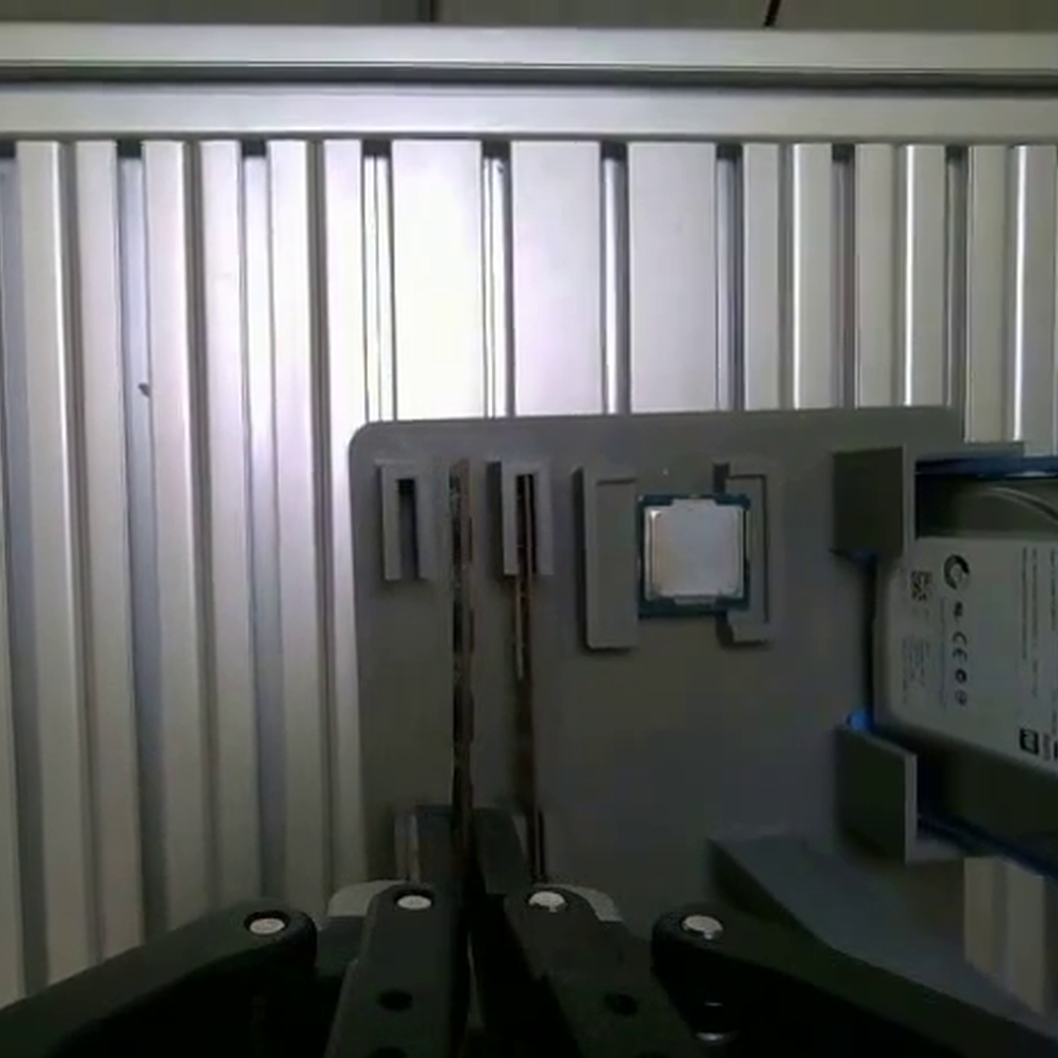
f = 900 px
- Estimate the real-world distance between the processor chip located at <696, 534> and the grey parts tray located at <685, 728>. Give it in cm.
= 6.5
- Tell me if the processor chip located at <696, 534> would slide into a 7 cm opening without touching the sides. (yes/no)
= Yes.
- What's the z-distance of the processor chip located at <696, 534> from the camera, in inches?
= 11.1
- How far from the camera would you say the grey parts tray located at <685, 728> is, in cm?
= 29.7
